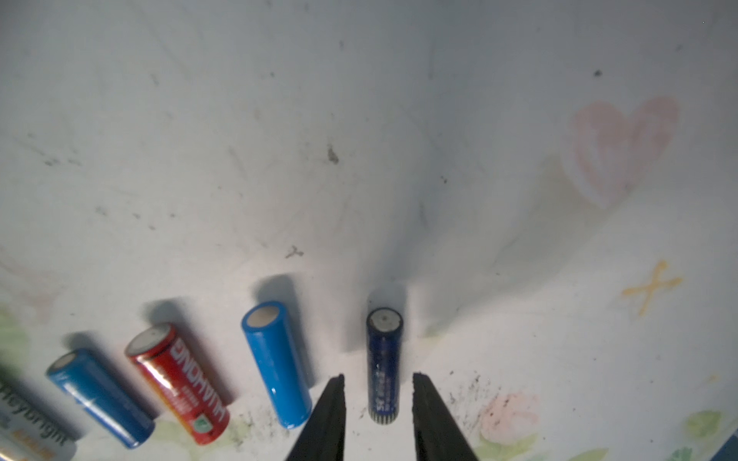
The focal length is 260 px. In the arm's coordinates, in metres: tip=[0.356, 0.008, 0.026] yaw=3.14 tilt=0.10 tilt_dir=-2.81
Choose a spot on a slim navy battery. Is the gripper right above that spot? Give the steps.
Slim navy battery: at (383, 363)
Where the gripper would land: (372, 378)
Gap right in the image ≈ 0.004 m
Gap up in the image ≈ 0.008 m
Image right, in the arm's axes = (cos(yaw), sin(yaw)) = (cos(3.14), sin(3.14)) = (-1.000, 0.002)
Image up, in the arm's axes = (-sin(yaw), cos(yaw)) = (-0.002, -1.000)
Move = gap right * image right + gap up * image up = 0.004 * (-1.000, 0.002) + 0.008 * (-0.002, -1.000) = (-0.004, -0.008) m
Goal = tip + move = (0.356, 0.008) + (-0.004, -0.008) = (0.352, 0.000) m
Length of the move = sqrt((-0.004)^2 + (-0.008)^2) = 0.009 m
Lined up (within 0.02 m)? 0.009 < 0.02, so yes
